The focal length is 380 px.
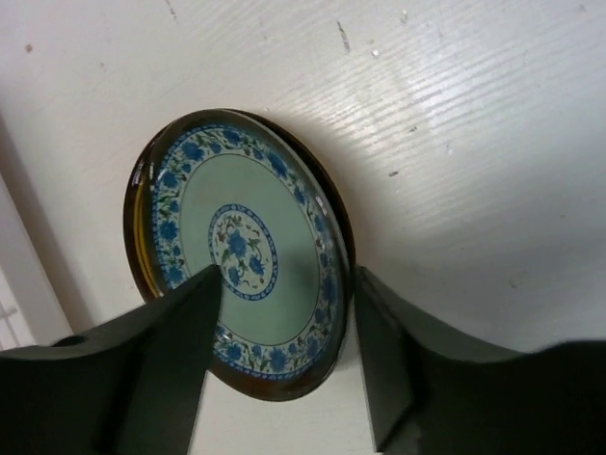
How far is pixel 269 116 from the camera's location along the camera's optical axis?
7.83 inches

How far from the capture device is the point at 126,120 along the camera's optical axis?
23.8cm

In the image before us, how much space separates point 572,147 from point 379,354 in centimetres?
11.5

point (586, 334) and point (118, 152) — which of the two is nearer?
point (586, 334)

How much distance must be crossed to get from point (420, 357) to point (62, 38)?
29.0 centimetres

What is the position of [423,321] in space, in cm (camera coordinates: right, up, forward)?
(2.9, -2.3, 9.1)

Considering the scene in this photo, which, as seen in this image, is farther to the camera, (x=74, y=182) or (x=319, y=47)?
(x=74, y=182)

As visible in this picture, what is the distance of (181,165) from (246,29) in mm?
78

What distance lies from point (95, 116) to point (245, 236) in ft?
0.458

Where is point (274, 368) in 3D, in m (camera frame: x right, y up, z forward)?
(-0.016, -0.076, 0.202)

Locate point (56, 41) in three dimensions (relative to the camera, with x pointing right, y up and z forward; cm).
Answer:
(-16.3, 12.2, 24.8)

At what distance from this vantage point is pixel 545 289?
6.43 inches

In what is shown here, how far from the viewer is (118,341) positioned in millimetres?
75

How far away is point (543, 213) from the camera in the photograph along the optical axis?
0.158 meters

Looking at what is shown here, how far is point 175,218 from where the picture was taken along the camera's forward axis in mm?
222

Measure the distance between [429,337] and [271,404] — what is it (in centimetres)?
19.0

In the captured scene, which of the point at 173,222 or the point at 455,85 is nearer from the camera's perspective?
the point at 455,85

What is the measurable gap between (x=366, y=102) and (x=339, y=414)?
17.4 centimetres

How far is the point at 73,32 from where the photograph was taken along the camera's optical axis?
0.241 metres

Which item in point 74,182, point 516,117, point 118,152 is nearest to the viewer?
point 516,117

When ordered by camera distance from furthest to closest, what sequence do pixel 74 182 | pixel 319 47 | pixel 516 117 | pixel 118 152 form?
1. pixel 74 182
2. pixel 118 152
3. pixel 319 47
4. pixel 516 117

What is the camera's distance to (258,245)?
0.198 m

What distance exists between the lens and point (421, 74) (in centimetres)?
16.6
